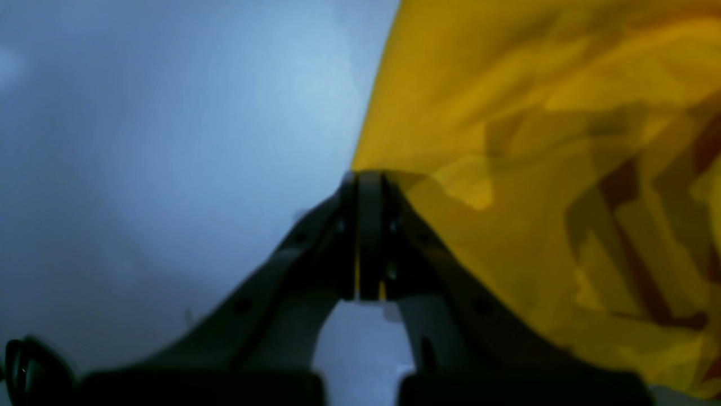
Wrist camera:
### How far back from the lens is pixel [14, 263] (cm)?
about 20.3 cm

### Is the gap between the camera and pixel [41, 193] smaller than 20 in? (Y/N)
Y

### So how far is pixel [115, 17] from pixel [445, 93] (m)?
about 0.159 m

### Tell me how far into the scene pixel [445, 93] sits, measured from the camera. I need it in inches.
about 4.7 in

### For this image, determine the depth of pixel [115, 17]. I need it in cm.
about 14.3 cm

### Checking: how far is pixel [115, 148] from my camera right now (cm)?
about 16.4 cm

